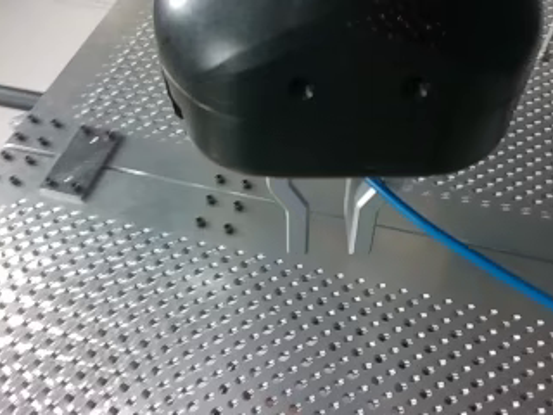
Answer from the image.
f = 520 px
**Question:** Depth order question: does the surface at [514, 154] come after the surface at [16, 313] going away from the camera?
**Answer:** Yep.

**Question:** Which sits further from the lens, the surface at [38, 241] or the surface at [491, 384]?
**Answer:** The surface at [38, 241].

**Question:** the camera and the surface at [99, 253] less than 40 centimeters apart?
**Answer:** Nope.

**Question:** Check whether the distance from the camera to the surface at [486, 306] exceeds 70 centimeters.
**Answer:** Nope.

